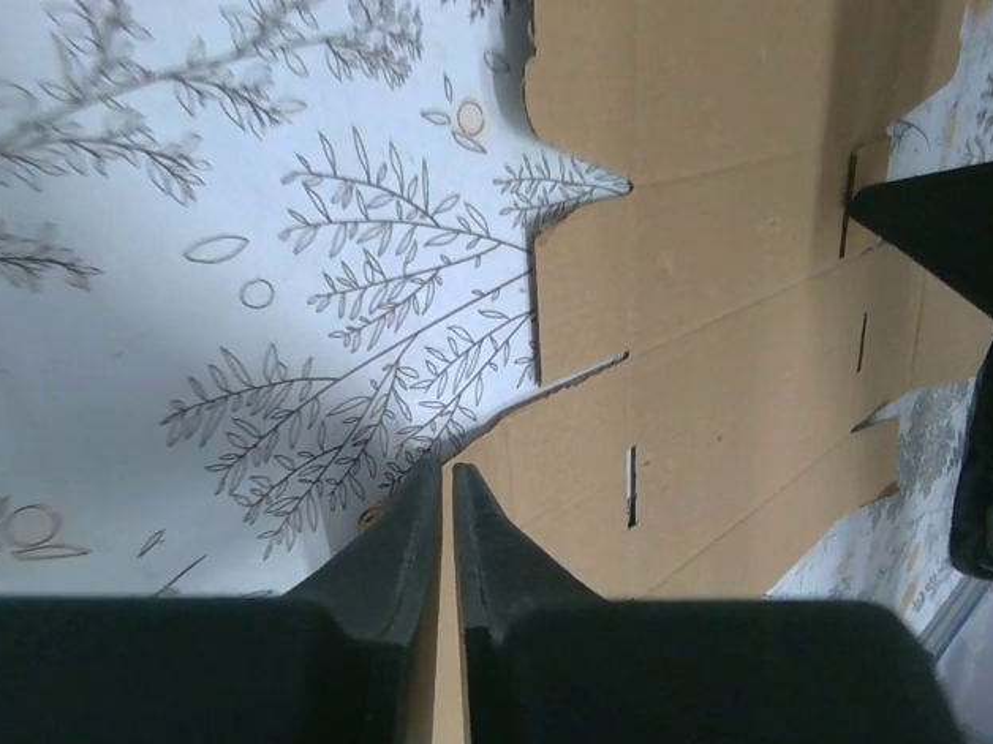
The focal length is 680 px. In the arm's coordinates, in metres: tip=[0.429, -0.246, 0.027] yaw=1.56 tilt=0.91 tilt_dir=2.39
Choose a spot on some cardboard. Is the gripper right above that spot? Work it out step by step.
Cardboard: at (724, 98)
Going straight down, the gripper lands at: (408, 453)
Error right in the picture ≈ 0.115 m
Error up in the picture ≈ 0.089 m
Picture right, in the arm's axes = (cos(yaw), sin(yaw)) = (cos(1.56), sin(1.56)) = (0.011, 1.000)
Picture up, in the arm's axes = (-sin(yaw), cos(yaw)) = (-1.000, 0.011)
Move = error right × picture right + error up × picture up = 0.115 × (0.011, 1.000) + 0.089 × (-1.000, 0.011) = (-0.088, 0.116) m
New position = tip + move = (0.429, -0.246) + (-0.088, 0.116) = (0.341, -0.130) m
Distance to move = √((-0.088)² + 0.116²) = 0.146 m
Lined up (within 0.02 m)? 0.146 ≥ 0.02, so no
